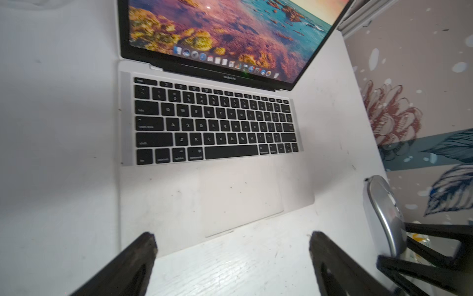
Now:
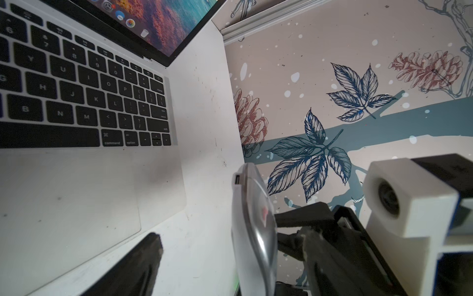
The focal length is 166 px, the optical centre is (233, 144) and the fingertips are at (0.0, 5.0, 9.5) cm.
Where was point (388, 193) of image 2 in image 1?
out of view
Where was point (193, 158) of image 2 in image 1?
[318, 161]
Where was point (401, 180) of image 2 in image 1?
out of view
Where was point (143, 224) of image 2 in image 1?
[284, 207]
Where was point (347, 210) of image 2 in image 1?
out of view
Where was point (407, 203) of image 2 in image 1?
out of view
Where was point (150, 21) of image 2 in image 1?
[279, 66]
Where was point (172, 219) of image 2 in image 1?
[303, 210]
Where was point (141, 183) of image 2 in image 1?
[281, 179]
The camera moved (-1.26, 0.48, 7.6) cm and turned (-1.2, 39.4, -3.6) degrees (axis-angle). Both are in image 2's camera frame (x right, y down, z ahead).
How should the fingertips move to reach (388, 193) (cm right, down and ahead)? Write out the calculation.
Match in image 1: out of view, so can't triangulate
Depth by eye: about 9.7 cm
Right of the camera: about 9.0 cm
Down from the camera: about 2.6 cm
From the fingertips = (right, down, depth) - fingertips = (9.0, 2.6, 9.7) - (0.0, 5.0, 9.5) = (9.0, -2.4, 0.2) cm
Between the fingers? no
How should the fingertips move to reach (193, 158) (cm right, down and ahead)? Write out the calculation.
Match in image 1: (318, 161)
Lens distortion: small
With the camera's turn undone = (318, 161) rotated by (1.2, -39.4, 3.6) degrees = (196, 157)
Disparity in x = 196 - 193 = 3 px, too small to triangulate
Depth by eye: about 31.7 cm
Right of the camera: about -7.7 cm
Down from the camera: about 2.4 cm
From the fingertips = (right, down, depth) - fingertips = (-7.7, 2.4, 31.7) - (0.0, 5.0, 9.5) = (-7.7, -2.6, 22.2) cm
Between the fingers? no
